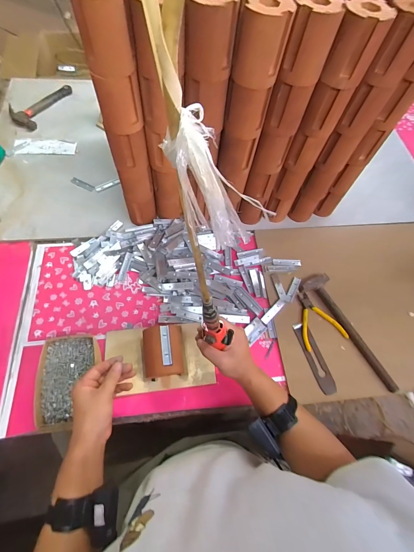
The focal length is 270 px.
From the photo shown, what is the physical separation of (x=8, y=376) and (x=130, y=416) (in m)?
0.275

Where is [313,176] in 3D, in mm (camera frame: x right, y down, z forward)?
(264, -247, 670)

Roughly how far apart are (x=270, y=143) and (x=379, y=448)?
1.039 meters

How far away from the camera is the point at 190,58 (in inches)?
17.25

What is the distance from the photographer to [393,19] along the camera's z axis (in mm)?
394

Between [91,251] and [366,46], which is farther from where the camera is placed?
[91,251]

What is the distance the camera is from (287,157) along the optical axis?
61.5 cm

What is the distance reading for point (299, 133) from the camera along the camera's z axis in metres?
0.558

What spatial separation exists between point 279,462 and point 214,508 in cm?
20.2

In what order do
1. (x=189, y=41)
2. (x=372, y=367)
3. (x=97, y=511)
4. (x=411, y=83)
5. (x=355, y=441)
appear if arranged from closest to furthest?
(x=97, y=511) < (x=189, y=41) < (x=411, y=83) < (x=372, y=367) < (x=355, y=441)

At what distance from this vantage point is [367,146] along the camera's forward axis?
608mm

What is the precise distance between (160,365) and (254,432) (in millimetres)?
211

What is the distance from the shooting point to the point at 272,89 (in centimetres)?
47.6

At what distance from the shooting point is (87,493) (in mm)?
403

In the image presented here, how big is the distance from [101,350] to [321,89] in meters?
0.683

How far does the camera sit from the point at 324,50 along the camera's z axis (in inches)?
16.74

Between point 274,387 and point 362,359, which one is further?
point 362,359

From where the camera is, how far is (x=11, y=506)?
968mm

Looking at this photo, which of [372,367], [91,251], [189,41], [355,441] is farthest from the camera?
[355,441]

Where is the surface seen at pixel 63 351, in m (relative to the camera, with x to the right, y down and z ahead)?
(-0.306, 0.162, 0.577)

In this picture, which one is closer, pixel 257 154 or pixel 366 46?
pixel 366 46

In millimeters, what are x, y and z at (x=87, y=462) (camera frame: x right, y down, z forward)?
(-184, 288, 418)

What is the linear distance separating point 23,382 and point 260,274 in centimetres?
59.9
